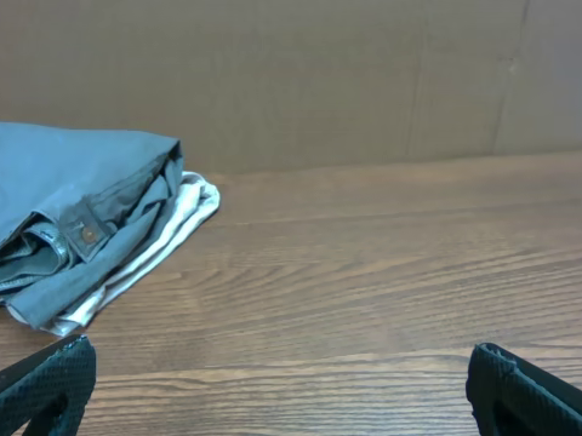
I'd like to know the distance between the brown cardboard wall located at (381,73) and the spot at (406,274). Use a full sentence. The actual distance between the brown cardboard wall located at (381,73) and the spot at (406,274) is close to 31.0 cm.
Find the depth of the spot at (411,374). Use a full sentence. The spot at (411,374) appears at a camera distance of 28.6 cm.
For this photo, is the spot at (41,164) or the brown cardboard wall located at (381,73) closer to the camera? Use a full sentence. Comparing the spot at (41,164) with the brown cardboard wall located at (381,73), the nearer to the camera is the spot at (41,164).
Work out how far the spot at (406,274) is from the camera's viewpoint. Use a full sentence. The spot at (406,274) is at a depth of 38.6 cm.
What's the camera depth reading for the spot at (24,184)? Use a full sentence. Relative to the camera, the spot at (24,184) sits at a depth of 38.8 cm.
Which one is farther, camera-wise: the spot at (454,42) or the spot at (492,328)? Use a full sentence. Between the spot at (454,42) and the spot at (492,328), the more distant from the lens is the spot at (454,42).
